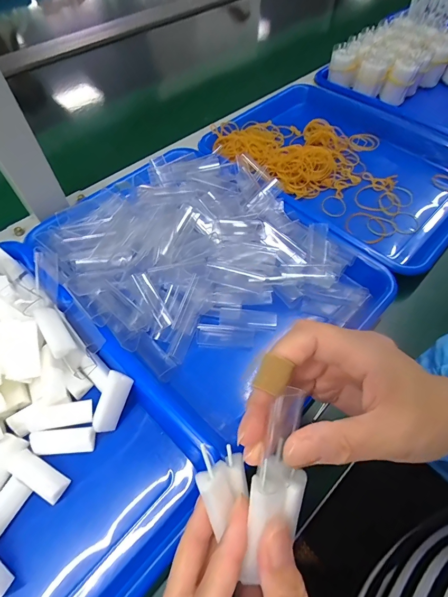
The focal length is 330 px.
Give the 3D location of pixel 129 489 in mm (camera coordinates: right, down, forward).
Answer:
(-75, 152, 261)

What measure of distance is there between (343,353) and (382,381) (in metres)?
0.026

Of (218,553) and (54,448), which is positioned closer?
(218,553)

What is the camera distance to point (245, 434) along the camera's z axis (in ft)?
0.585

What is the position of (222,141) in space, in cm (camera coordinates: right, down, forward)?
(-0.3, -21.7, 45.4)

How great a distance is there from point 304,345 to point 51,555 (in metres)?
0.238

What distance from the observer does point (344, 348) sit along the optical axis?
17.7 centimetres

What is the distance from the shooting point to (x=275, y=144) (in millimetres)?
457

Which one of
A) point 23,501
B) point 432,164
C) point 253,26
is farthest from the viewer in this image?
point 253,26

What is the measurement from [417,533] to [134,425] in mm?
303

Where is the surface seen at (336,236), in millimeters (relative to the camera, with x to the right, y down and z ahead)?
(119, -65, 347)

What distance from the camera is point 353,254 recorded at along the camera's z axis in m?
0.337

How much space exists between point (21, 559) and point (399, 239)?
0.451 metres

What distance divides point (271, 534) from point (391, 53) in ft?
2.021

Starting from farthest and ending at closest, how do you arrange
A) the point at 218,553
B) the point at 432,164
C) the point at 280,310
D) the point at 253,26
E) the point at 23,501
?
1. the point at 253,26
2. the point at 432,164
3. the point at 280,310
4. the point at 23,501
5. the point at 218,553

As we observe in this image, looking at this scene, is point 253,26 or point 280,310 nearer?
point 280,310

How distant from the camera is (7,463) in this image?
24.7 cm

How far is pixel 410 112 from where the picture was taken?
463mm

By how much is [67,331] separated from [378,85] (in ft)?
1.818

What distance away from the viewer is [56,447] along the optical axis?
258 millimetres

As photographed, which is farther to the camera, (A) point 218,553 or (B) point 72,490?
(B) point 72,490

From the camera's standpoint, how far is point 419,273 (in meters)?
0.333

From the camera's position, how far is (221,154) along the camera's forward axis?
433mm
